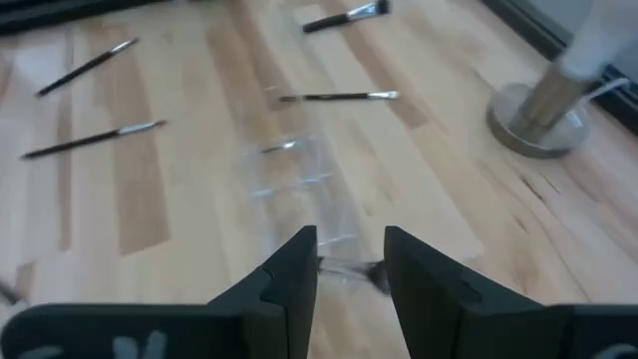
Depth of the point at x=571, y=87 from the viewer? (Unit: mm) 296 mm
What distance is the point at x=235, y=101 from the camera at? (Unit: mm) 386 mm
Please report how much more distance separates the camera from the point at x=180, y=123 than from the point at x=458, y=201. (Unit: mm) 57 mm
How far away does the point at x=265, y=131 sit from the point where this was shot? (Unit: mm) 362 mm
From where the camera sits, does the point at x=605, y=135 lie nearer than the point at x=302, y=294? no
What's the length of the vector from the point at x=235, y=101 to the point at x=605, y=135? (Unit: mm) 415 mm
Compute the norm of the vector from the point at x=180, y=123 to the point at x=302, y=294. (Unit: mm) 348 mm
